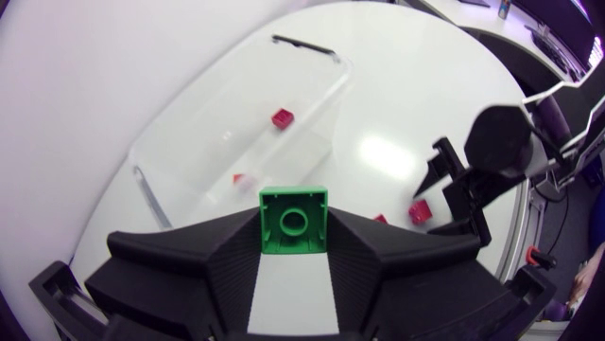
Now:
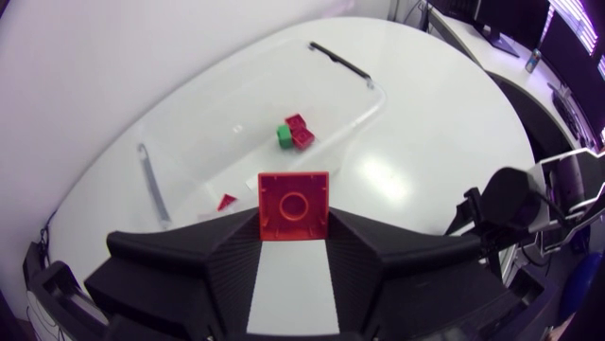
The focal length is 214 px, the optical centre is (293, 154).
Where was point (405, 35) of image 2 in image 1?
[372, 10]
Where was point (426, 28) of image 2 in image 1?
[393, 1]
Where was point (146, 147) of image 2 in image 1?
[140, 168]
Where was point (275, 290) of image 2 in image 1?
[293, 282]
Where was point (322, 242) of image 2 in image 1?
hidden
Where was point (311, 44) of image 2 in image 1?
[274, 37]
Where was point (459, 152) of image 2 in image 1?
[450, 109]
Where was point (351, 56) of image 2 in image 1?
[322, 42]
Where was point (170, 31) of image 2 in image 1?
[145, 59]
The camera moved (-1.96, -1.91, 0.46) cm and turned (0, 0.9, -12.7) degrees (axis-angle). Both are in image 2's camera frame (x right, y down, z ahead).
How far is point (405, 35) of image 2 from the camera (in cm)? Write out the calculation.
Same point in image 1: (372, 10)
Lens distortion: too large to triangulate
Depth by eye ~ 62.0 cm
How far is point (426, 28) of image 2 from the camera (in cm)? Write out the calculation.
Same point in image 1: (393, 1)
Lens distortion: too large to triangulate
Depth by eye ~ 101.7 cm
